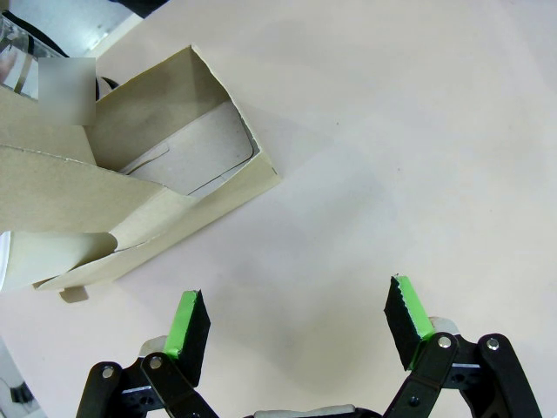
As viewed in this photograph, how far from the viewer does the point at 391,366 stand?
0.221 metres

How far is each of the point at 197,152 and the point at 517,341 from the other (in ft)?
1.072

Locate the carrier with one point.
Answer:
(213, 202)

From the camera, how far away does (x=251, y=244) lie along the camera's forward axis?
0.242m

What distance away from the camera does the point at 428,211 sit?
8.85 inches

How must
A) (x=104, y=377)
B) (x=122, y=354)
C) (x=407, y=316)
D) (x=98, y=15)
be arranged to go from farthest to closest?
(x=98, y=15) → (x=122, y=354) → (x=407, y=316) → (x=104, y=377)

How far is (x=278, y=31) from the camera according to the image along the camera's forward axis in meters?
0.250

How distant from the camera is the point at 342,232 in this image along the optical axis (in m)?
0.233

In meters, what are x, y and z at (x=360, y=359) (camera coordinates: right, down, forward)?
(0.065, 0.115, 0.225)

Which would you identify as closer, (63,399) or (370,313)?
(370,313)

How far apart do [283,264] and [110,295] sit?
16.5cm

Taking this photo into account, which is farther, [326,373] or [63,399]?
[63,399]

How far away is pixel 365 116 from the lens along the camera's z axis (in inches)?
9.27

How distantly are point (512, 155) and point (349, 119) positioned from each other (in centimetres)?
14.9

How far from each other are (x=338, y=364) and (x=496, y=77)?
287 mm

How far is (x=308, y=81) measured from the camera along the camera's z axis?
0.799 feet

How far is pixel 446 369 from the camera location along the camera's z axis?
0.244 feet

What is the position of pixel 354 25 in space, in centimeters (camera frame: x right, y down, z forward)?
(6.8, -16.7, 24.1)
